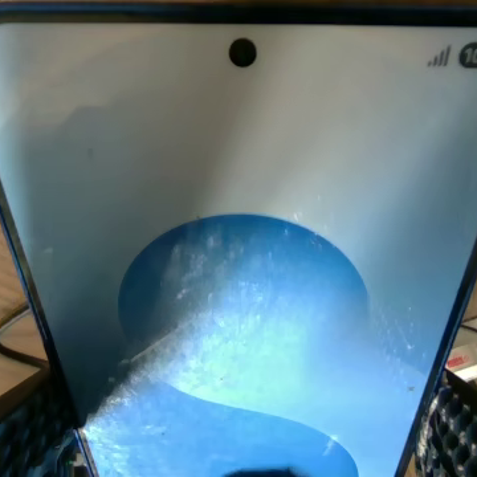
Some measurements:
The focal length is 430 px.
[request] In the wrist view, how should the gripper be shifted to sit in line with the phone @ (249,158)?
[reply] right: 0.1 cm, up: 5.5 cm
